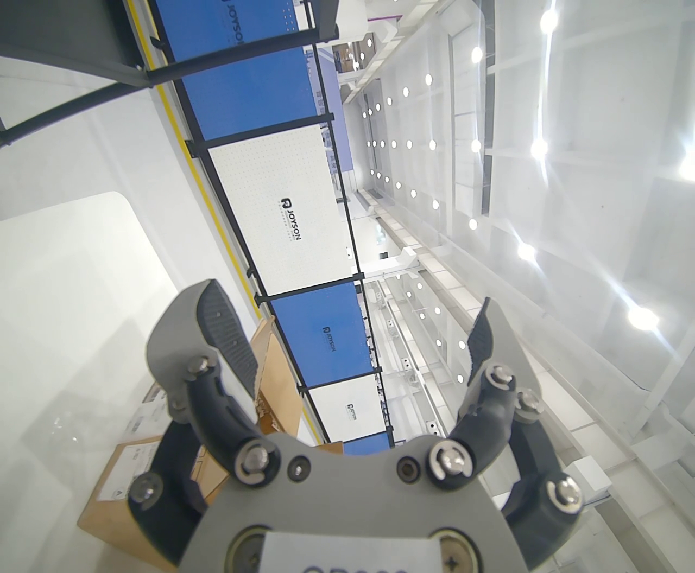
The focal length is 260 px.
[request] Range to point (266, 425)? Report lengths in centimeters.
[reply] 56
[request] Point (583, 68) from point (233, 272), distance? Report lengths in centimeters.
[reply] 425
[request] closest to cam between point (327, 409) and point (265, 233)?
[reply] point (265, 233)
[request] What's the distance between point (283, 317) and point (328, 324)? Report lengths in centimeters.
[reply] 56
